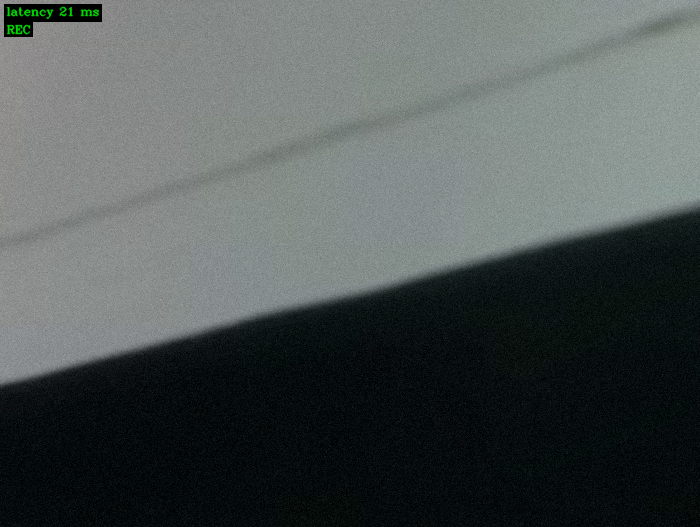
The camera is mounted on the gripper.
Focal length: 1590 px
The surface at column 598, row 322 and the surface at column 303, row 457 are nine centimetres apart.
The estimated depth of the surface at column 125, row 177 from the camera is fifty-six centimetres.
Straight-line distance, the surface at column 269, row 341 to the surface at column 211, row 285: five centimetres.
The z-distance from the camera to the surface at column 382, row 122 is forty-seven centimetres.
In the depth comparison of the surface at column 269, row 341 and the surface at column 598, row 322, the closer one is the surface at column 598, row 322.
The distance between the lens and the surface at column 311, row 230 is forty-six centimetres.
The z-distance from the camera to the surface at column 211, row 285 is forty-eight centimetres.
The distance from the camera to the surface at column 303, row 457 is forty centimetres.
